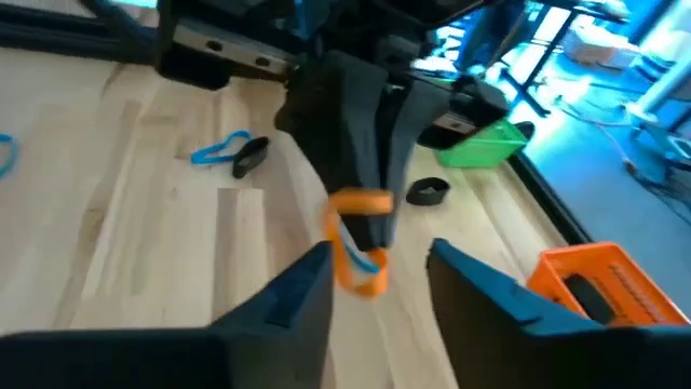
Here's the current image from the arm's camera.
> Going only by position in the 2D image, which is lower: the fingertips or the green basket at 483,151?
The fingertips
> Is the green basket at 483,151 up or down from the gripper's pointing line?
Down
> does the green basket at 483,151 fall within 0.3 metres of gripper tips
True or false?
False
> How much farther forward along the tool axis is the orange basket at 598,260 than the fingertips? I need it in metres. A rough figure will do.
0.22 metres
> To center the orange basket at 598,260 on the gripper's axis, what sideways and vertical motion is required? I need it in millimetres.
246 millimetres right, 137 millimetres down
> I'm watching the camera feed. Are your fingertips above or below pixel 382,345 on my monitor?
Above
